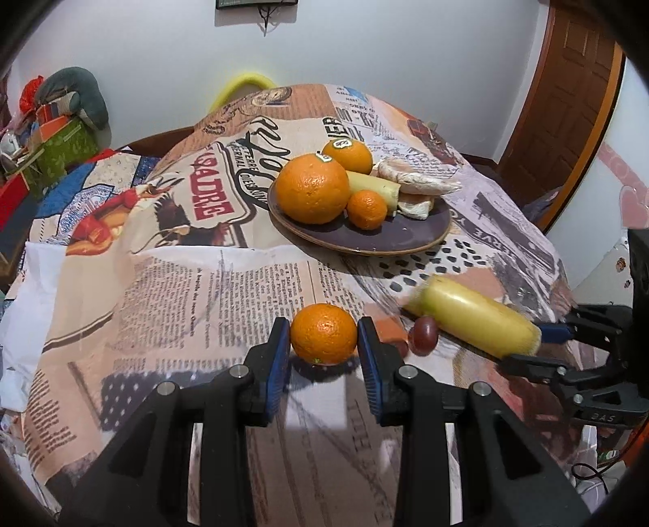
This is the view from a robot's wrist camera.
Between the spot at column 239, row 162 and the spot at column 254, row 409, the nearer to the camera turns out to be the spot at column 254, row 409.
Depth-wise, the spot at column 260, row 255 exceeds the spot at column 390, row 410 by 134 mm.
The camera sees the spot at column 250, row 253 at a depth of 198 mm.
Seen from the camera, the spot at column 209, row 67 lies at a depth of 895 mm.
The direct distance between the spot at column 239, row 162 and the spot at column 270, row 84 works out to 1143 mm.
The z-distance from the camera to the spot at column 270, row 84 is 1072 mm.
